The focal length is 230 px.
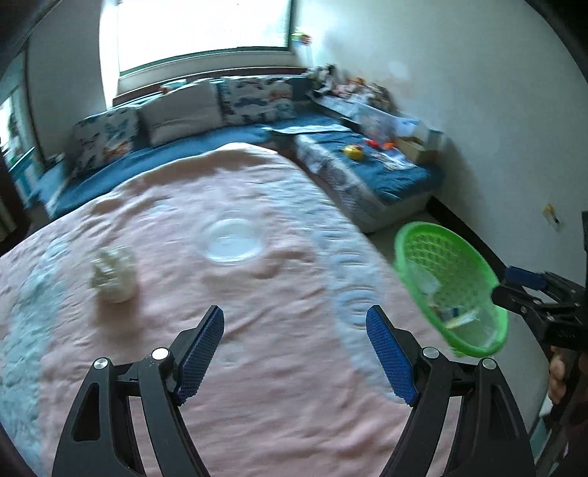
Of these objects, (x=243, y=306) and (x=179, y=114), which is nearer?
(x=243, y=306)

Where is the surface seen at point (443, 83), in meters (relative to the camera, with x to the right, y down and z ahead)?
(0.978, -1.087, 0.923)

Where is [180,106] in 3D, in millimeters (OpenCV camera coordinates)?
(-843, -1073, 1285)

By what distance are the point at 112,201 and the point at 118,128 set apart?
1.436 m

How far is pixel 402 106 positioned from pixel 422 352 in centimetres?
183.1

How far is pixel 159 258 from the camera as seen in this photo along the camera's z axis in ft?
0.836

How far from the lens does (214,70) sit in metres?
1.729

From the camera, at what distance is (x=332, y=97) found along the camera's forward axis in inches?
64.06

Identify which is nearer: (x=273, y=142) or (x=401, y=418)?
(x=401, y=418)

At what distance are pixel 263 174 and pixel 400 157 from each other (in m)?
1.180

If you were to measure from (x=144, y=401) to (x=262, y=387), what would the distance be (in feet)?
0.484

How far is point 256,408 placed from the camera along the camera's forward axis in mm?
156

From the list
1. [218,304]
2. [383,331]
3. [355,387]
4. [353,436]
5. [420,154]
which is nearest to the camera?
[383,331]

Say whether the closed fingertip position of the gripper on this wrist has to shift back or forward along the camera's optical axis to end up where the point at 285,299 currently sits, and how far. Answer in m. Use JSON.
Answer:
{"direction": "forward", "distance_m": 0.102}

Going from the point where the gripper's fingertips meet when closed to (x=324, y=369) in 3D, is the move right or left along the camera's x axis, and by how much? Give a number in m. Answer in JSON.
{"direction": "right", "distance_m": 0.028}

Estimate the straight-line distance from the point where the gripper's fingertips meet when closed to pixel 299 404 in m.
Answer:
0.103

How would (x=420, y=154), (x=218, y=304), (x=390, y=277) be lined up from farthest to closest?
(x=420, y=154), (x=390, y=277), (x=218, y=304)

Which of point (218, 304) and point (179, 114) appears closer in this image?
point (218, 304)

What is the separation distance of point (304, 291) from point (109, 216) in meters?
0.358

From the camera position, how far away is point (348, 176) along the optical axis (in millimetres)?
1080

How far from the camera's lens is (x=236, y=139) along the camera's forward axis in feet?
4.251

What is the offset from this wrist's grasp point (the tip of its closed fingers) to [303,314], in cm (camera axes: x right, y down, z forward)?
(1.0, 3.0, 9.2)

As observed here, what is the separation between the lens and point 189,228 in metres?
0.292

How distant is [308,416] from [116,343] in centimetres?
20.8

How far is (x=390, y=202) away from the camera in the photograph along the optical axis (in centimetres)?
100.2

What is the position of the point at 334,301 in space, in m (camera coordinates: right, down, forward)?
(0.044, 0.056, 0.235)

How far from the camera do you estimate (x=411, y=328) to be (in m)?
0.214
